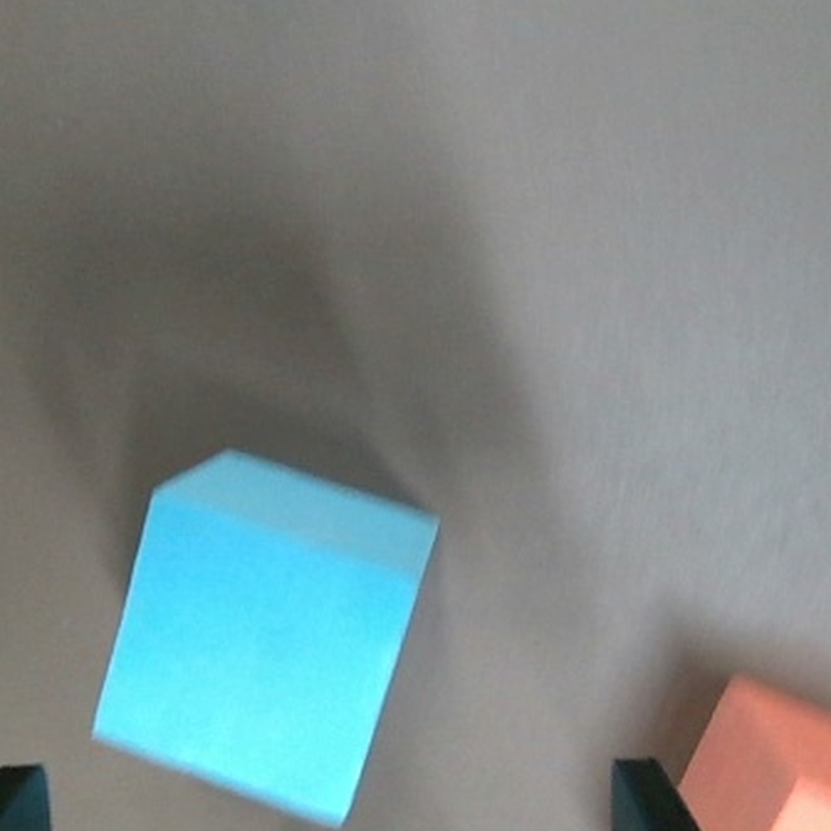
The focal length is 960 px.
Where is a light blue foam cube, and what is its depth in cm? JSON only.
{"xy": [273, 589], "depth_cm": 20.5}
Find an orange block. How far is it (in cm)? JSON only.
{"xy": [795, 792], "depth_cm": 20.1}
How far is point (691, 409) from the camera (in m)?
0.243
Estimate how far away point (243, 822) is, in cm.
27.1
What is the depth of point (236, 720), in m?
0.209
